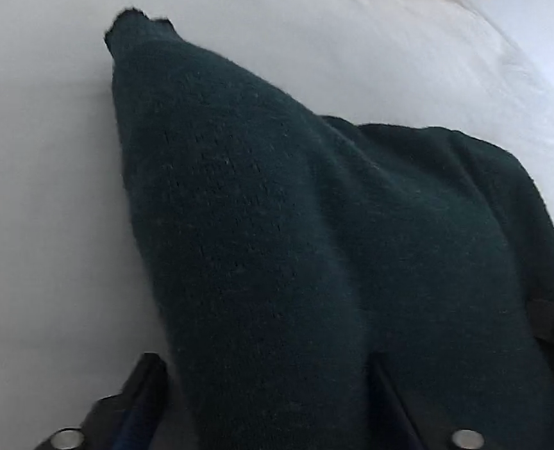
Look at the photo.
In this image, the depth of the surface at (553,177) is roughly 324 mm.
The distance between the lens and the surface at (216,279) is 99 mm.
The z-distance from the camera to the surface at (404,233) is 147 mm.
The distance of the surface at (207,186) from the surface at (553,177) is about 369 mm.
